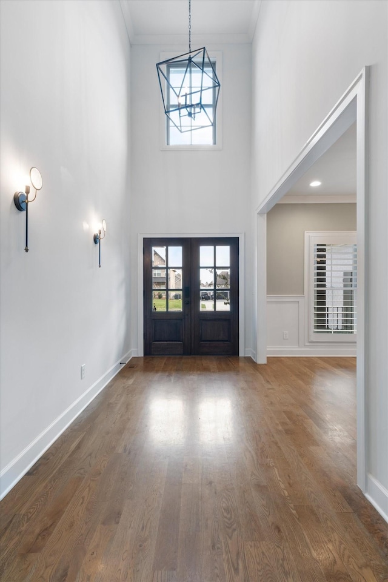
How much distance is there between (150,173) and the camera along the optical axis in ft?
20.1

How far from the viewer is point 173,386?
4.21m

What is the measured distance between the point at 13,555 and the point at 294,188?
532cm

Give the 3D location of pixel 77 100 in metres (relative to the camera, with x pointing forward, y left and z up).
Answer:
(3.34, 1.07, 1.75)

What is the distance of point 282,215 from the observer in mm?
6137

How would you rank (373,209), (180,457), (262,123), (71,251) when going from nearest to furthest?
(373,209) < (180,457) < (71,251) < (262,123)

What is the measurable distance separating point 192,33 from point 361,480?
6661 mm

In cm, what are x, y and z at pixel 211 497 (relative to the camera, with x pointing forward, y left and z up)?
(197, -9, -112)

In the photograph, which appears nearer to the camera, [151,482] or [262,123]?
[151,482]

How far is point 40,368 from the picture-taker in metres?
2.54

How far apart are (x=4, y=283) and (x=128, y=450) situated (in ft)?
4.59

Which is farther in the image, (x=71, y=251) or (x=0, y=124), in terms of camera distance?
(x=71, y=251)

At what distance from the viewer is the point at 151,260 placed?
20.2 ft

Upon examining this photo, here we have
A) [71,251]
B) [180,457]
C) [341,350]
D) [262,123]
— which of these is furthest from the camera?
[341,350]

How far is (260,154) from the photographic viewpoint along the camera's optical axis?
5164 millimetres

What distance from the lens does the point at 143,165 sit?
6.11 meters

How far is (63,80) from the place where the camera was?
9.84 ft

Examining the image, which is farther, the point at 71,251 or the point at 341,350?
the point at 341,350

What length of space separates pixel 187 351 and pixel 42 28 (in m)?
4.70

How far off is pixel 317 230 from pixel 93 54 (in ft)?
13.6

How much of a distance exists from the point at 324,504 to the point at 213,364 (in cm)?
354

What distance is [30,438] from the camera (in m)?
2.36

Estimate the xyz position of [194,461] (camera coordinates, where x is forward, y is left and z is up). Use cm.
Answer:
(237, 0, -112)
